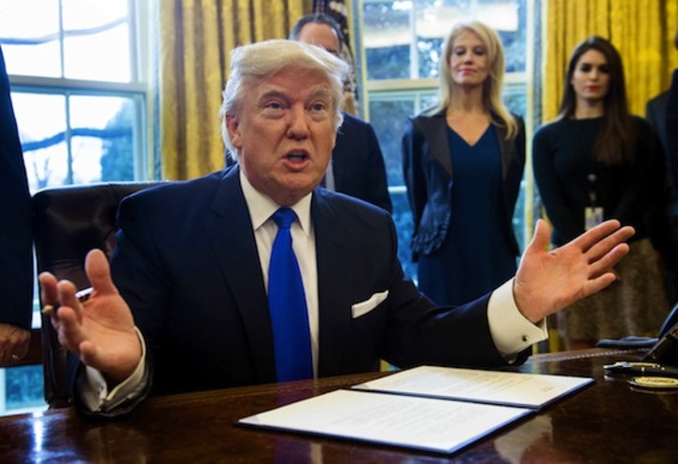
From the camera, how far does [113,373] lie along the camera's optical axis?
1.26m

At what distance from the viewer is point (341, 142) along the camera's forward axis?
129 inches

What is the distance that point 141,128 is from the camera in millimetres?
3963

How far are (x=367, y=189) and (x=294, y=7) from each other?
1.09m

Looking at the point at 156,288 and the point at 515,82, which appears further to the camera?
the point at 515,82

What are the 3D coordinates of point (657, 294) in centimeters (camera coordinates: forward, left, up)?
(383, -141, -28)

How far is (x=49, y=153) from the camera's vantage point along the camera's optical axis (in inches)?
146

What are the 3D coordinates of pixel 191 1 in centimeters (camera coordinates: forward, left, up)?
(377, 64, 100)

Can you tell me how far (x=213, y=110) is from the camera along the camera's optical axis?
381 cm

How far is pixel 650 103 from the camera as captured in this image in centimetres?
429

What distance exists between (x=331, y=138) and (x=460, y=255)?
185cm

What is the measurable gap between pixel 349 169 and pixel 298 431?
2.26m

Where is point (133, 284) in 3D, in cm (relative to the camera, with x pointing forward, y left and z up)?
(160, 38, -10)

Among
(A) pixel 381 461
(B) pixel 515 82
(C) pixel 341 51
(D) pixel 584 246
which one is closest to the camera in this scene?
(A) pixel 381 461

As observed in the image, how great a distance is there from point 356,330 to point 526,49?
3.35 m

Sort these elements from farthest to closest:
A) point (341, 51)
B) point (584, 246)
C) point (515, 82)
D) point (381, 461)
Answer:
point (515, 82)
point (341, 51)
point (584, 246)
point (381, 461)

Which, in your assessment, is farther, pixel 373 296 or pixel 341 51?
pixel 341 51

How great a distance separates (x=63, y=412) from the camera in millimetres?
1264

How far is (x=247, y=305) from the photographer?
161cm

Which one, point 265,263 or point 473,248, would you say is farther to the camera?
point 473,248

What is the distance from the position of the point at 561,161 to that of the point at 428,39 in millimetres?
1290

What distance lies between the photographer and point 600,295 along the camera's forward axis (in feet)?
12.5

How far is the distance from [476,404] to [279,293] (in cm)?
55
